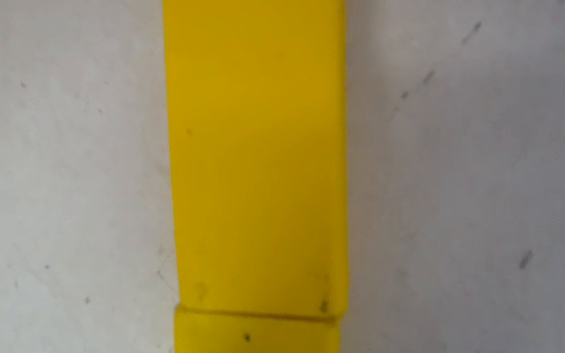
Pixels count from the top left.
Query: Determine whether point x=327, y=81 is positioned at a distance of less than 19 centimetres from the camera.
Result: yes
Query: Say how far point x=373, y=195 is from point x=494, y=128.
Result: about 2.3 centimetres
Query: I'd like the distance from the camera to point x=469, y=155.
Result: about 8.7 centimetres
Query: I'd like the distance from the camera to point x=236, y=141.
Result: about 8.0 centimetres
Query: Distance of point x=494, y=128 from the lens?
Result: about 8.6 centimetres
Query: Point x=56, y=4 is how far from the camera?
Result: about 9.8 centimetres
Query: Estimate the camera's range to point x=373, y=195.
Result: about 9.0 centimetres
